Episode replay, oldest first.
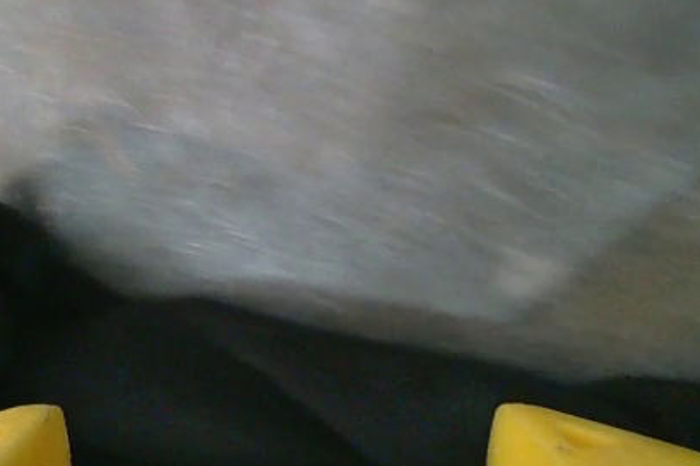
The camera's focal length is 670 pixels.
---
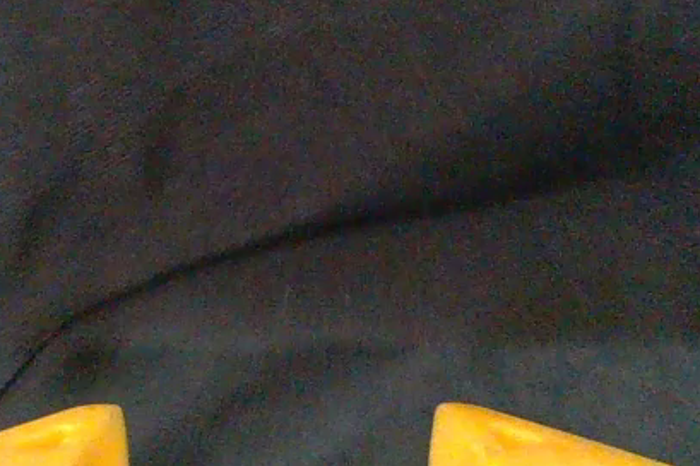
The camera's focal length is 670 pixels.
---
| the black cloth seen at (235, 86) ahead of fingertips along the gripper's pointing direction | 3 cm. |
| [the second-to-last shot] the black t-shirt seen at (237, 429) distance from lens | 12 cm. |
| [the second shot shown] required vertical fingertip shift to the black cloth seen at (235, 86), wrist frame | Up: 4 cm. |
